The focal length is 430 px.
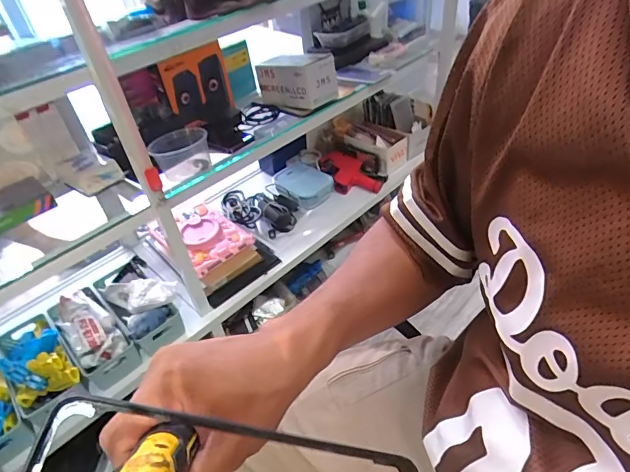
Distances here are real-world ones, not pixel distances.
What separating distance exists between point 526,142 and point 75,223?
1.41 m

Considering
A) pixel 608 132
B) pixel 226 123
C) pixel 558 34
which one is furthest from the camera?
pixel 226 123

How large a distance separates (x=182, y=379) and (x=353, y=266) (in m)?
0.18

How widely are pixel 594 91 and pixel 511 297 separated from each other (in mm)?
128

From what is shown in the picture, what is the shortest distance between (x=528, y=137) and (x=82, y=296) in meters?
0.91

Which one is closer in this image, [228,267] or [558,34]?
[558,34]

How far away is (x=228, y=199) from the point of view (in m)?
1.22

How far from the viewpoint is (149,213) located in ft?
2.50

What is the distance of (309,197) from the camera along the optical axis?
1.19 meters

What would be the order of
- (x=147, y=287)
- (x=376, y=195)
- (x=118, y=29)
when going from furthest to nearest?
(x=376, y=195) → (x=147, y=287) → (x=118, y=29)

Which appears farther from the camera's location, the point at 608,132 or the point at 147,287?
the point at 147,287

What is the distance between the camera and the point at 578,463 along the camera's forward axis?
24.7cm

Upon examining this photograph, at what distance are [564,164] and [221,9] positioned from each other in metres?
0.64

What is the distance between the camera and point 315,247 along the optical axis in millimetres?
1118

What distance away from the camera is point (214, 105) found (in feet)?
3.29

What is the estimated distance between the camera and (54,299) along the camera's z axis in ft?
3.48

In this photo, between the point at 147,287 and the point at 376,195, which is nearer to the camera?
the point at 147,287

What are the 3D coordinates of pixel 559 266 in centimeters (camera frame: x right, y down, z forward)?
(12.9, 1.6, 22.5)

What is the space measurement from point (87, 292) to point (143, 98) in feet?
1.43

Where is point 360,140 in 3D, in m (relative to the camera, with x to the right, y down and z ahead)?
(0.138, -0.290, 1.295)

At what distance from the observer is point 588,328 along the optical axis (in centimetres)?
21.2

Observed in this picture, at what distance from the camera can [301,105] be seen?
953 mm

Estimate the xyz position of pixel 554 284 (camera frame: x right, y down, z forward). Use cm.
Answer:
(12.9, 2.6, 22.9)
